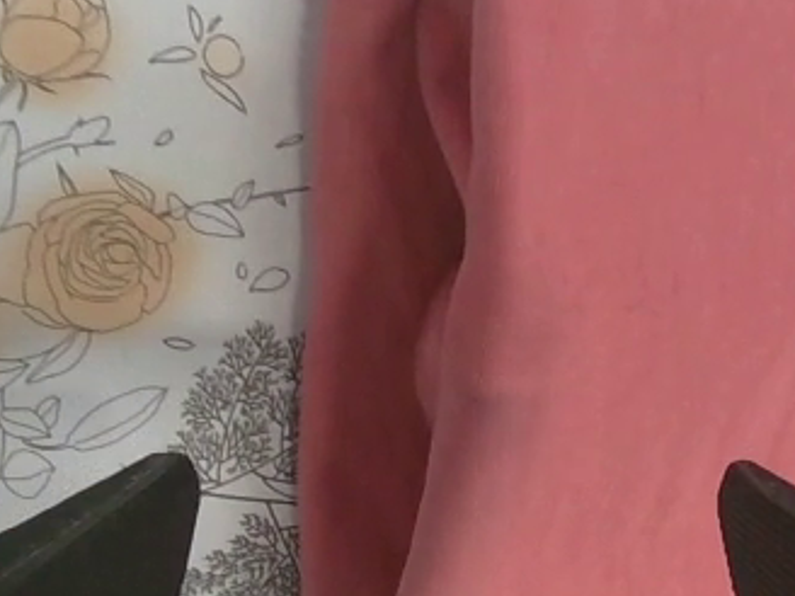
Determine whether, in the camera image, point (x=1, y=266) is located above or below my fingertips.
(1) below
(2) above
(2) above
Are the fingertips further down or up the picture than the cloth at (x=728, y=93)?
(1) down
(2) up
(1) down
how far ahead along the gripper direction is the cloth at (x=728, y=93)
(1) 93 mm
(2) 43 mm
(1) 93 mm
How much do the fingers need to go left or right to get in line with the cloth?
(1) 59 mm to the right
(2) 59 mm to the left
(1) 59 mm to the right
